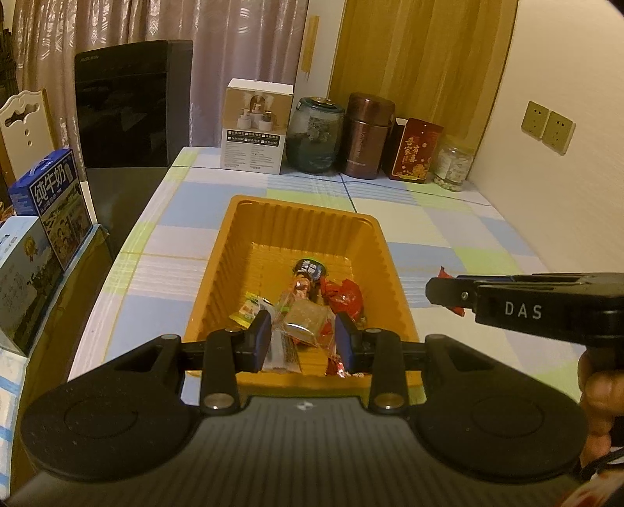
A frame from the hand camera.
| deeper of the point at [181, 295] and the point at [131, 46] | The point at [131, 46] |
| 3D dist the point at [181, 295] to the point at [187, 260] | 6.2cm |
| measured depth of the point at [467, 272] | 45.2cm |
| range the point at [197, 164] to the point at [112, 330] | 43.2cm |
| range to the point at [187, 260] | 37.4cm |
